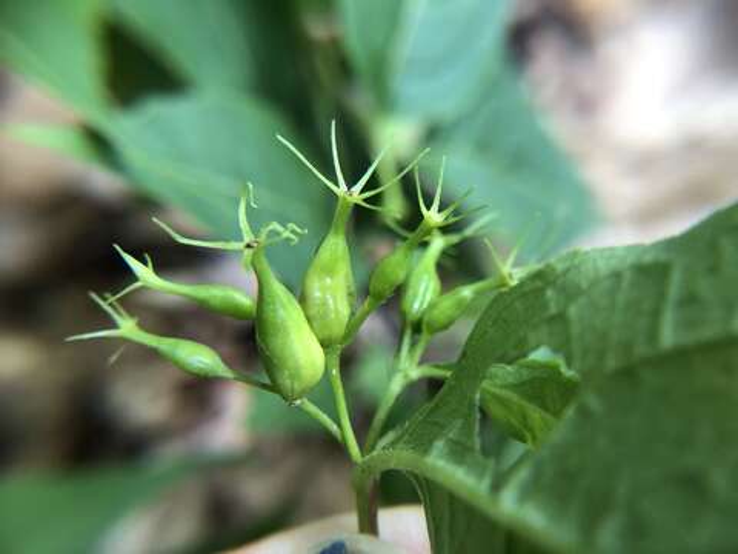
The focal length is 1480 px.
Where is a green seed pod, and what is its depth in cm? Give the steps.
Position in the image: (285, 336)
Edge pixels: (257, 246), (303, 396)
Apparent size = √((303 − 257)² + (396 − 246)²) = 157 px
Actual size ≈ 1.1 cm
Depth = focal length × actual size ÷ apparent size = 1480 × 1.1 ÷ 157 = 10.4 cm
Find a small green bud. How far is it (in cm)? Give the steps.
Position in the image: (331, 283)
Edge pixels: (323, 345), (339, 199)
Apparent size = √((339 − 323)² + (345 − 199)²) = 147 px
Actual size ≈ 1.1 cm
Depth = focal length × actual size ÷ apparent size = 1480 × 1.1 ÷ 147 = 11.1 cm
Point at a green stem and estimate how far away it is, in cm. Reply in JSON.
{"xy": [391, 390], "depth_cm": 11.2}
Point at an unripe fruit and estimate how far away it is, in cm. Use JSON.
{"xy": [186, 354], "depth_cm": 11.1}
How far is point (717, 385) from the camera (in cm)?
9.1
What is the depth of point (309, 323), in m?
0.110
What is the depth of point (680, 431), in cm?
9.0
